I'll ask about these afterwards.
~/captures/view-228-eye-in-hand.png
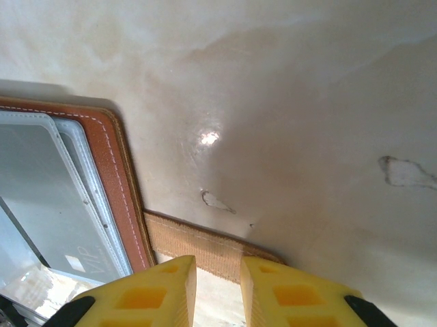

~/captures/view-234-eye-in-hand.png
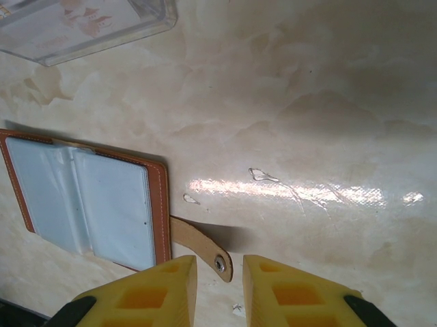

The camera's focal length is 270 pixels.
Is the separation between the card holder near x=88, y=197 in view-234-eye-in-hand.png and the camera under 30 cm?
yep

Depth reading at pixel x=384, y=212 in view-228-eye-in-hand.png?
6.6 cm

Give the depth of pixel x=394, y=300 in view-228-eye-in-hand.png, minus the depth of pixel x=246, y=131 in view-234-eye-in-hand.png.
-6.5 cm

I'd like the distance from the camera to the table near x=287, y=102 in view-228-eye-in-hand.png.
6.1 cm

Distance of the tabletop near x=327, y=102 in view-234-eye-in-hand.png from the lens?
12.2 cm

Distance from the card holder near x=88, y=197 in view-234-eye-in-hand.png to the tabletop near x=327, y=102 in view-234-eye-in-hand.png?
17.1 cm

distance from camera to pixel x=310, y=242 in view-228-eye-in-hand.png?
8.0 cm

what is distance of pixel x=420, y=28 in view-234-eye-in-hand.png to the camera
10.0 cm

